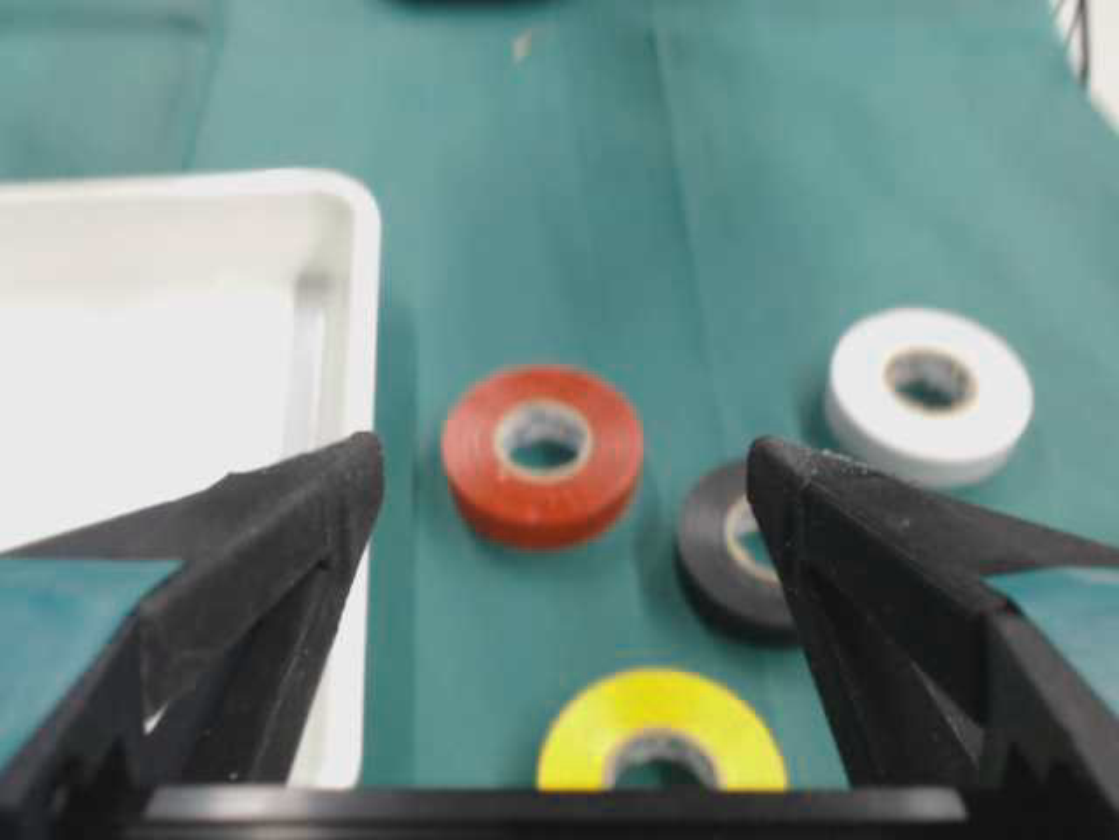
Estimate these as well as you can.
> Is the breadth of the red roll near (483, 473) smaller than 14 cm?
Yes
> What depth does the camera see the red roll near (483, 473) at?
Somewhere near 15.9 in.
